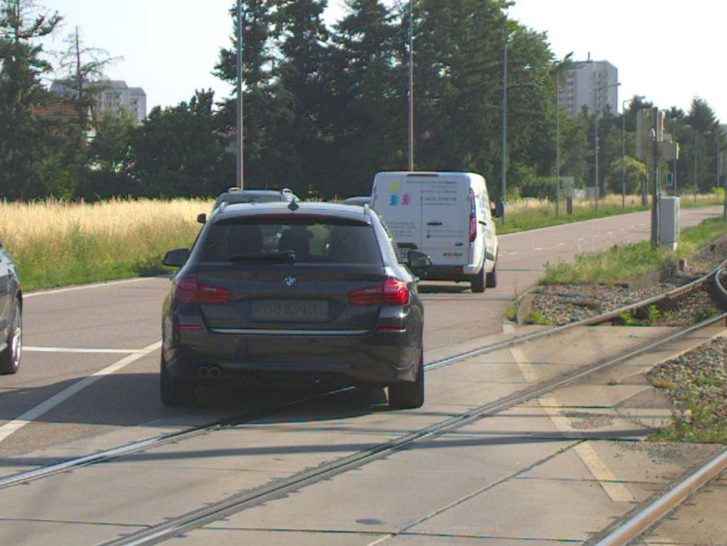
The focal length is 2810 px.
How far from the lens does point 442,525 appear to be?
506 inches

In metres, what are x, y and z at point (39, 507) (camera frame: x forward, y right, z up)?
(13.61, -1.57, -1.13)

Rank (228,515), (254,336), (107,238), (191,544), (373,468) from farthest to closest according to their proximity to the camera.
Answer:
(107,238)
(254,336)
(373,468)
(228,515)
(191,544)

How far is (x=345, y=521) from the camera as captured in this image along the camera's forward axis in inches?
520

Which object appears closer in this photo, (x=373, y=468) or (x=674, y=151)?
(x=373, y=468)

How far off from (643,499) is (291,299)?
16.0 feet

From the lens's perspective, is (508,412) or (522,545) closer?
(522,545)

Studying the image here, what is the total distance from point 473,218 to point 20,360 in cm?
2206

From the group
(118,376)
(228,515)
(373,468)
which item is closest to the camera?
(228,515)

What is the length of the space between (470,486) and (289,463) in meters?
1.44

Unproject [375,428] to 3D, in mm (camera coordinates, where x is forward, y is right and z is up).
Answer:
(18191, 74, -993)

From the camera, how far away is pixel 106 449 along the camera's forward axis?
16581 mm

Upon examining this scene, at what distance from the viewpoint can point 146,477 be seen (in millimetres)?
14963

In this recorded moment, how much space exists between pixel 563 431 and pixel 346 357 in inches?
61.3

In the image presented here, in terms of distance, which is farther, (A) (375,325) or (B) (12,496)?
(A) (375,325)

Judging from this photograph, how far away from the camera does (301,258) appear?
18699mm

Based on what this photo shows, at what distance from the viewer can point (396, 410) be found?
19600 mm

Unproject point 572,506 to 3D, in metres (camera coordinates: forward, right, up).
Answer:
(13.74, 1.01, -1.13)

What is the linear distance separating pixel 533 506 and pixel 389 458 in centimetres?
256

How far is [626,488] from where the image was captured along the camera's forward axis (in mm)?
14619

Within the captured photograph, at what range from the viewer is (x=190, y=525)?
42.1 ft

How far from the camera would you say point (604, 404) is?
20263 millimetres

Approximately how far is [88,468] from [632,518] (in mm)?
3524
